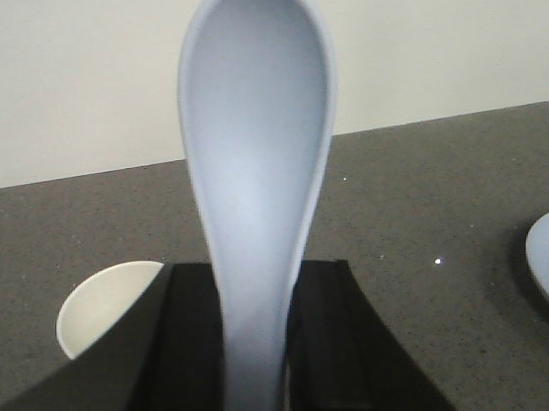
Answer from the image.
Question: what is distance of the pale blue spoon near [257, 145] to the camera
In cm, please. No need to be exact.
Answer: roughly 12 centimetres

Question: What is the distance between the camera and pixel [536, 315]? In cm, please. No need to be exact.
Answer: roughly 47 centimetres

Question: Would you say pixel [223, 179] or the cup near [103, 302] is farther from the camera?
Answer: the cup near [103, 302]

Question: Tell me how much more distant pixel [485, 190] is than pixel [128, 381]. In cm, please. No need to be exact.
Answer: roughly 57 centimetres

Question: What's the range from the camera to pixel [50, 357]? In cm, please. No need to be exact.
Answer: roughly 45 centimetres

